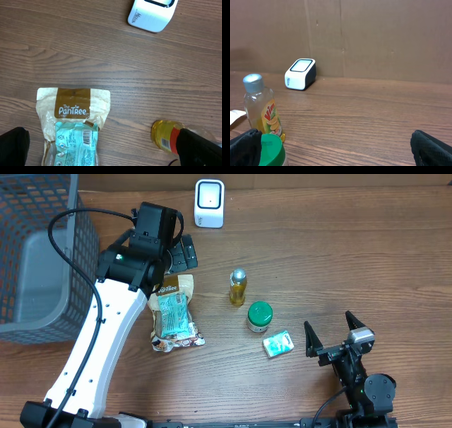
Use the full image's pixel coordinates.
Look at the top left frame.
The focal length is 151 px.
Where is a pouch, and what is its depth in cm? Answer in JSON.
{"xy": [72, 124], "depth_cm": 28.3}
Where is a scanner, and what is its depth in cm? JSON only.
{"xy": [152, 13], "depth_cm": 32.3}
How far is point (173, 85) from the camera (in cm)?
36.3
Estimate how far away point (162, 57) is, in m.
0.371
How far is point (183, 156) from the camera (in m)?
0.086
